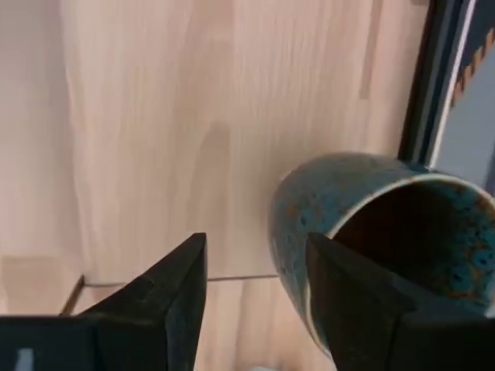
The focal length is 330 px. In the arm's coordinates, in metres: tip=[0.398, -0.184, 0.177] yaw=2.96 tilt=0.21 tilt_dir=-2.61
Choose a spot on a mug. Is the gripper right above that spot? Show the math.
Mug: at (386, 247)
Spot straight below the gripper: (214, 171)
Offset right in the image: about 0.100 m
Offset up in the image: about -0.039 m
Image right, in the arm's axes = (cos(yaw), sin(yaw)) = (cos(2.96), sin(2.96)) = (-0.984, 0.181)
Image up, in the arm's axes = (-sin(yaw), cos(yaw)) = (-0.181, -0.984)
Move = offset right * image right + offset up * image up = 0.100 * (-0.984, 0.181) + (-0.039) * (-0.181, -0.984) = (-0.091, 0.056) m
New position = tip + move = (0.398, -0.184) + (-0.091, 0.056) = (0.307, -0.128) m
Distance to move = sqrt((-0.091)^2 + 0.056^2) = 0.107 m
Lined up (within 0.02 m)? 0.107 >= 0.02, so no
